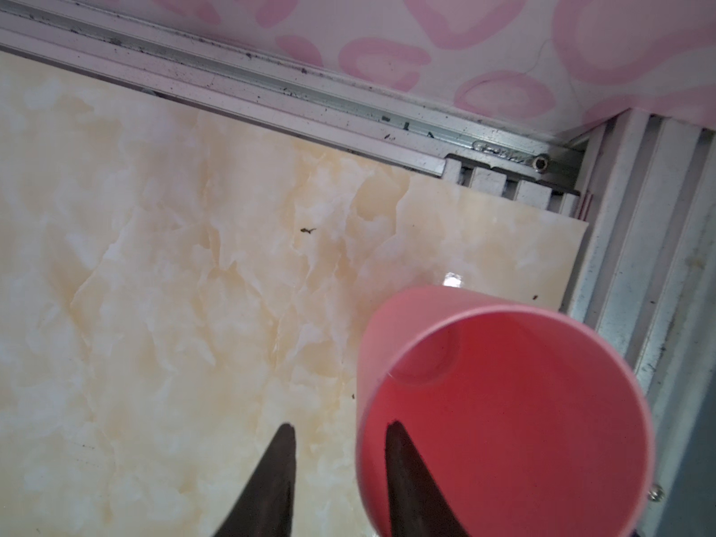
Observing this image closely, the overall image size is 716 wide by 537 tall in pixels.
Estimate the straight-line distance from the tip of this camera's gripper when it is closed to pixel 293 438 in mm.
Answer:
15

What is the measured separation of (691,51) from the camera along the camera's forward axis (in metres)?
0.144

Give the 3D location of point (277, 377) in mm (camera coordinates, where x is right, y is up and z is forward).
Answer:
(-51, -64, 185)

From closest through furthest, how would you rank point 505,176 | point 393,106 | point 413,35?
point 413,35 < point 505,176 < point 393,106

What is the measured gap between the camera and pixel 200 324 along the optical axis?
18.1cm

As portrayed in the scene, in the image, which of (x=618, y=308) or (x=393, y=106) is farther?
(x=393, y=106)

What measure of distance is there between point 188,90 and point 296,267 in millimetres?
136

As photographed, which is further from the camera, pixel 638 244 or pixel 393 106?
pixel 393 106

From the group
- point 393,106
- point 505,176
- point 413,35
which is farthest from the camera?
point 393,106

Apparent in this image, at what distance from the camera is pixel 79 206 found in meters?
0.174

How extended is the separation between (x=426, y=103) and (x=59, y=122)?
0.240 metres

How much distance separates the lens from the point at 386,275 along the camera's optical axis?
0.185 m

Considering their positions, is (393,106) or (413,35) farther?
(393,106)

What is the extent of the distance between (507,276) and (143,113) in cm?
23.7

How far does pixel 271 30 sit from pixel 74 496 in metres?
0.316

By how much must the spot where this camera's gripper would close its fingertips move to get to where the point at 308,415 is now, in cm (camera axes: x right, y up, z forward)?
(-2.5, -3.5, 9.3)

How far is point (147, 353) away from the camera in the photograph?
18.1cm

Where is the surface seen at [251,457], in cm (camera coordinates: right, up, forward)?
(-6.9, -11.3, 18.8)

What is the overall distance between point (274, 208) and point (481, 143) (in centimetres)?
16.2

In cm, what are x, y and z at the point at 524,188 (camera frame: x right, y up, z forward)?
(10.7, 4.8, 20.3)

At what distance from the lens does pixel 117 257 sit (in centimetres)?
17.6

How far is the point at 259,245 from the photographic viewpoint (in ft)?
0.591

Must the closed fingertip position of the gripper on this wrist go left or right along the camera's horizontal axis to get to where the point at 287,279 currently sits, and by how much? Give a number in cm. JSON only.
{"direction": "left", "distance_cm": 3.7}

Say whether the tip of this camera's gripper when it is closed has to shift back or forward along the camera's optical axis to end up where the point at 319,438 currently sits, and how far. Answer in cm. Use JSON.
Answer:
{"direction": "forward", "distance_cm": 9.4}

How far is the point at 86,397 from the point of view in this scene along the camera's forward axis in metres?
0.181

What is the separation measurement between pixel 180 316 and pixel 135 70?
158mm

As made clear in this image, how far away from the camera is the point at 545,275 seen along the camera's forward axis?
0.620 ft
